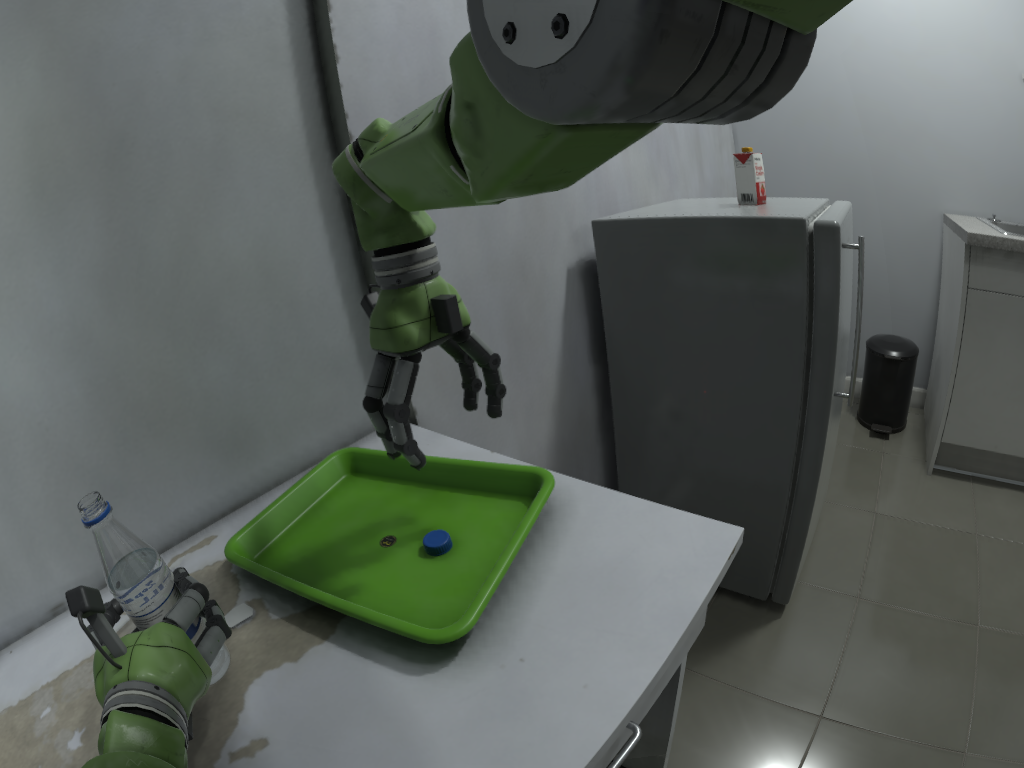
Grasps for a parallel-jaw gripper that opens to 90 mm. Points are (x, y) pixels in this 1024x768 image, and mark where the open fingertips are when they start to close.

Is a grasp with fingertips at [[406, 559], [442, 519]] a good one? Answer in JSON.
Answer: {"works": false, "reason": "slips"}

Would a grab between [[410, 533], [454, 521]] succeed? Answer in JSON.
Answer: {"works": false, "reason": "misses"}

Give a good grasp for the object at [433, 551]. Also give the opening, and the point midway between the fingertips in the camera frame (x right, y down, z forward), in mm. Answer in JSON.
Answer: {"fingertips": [[416, 554], [461, 539]], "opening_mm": 53, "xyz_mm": [-80, 177, 504]}

